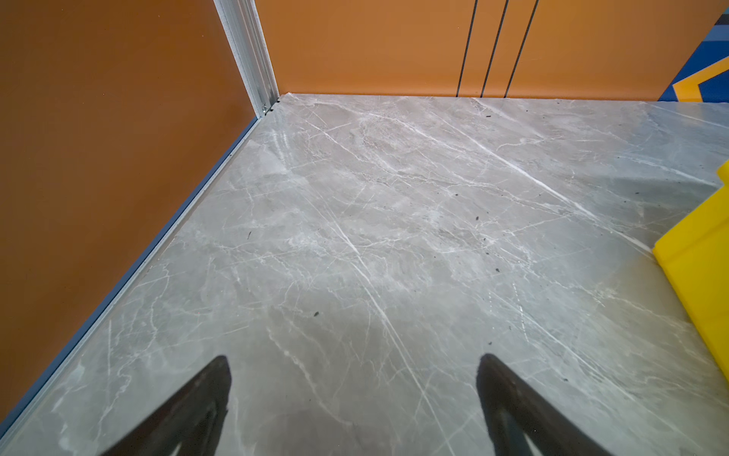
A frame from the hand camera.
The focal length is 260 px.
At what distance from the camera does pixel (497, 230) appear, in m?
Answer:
0.233 m
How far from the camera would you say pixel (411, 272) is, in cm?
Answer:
21.4 cm
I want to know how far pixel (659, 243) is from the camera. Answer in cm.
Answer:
20.1 cm
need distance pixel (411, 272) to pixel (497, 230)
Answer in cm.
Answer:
9.0 cm
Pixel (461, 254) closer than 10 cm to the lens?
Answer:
Nope
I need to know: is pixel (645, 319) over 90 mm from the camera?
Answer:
Yep
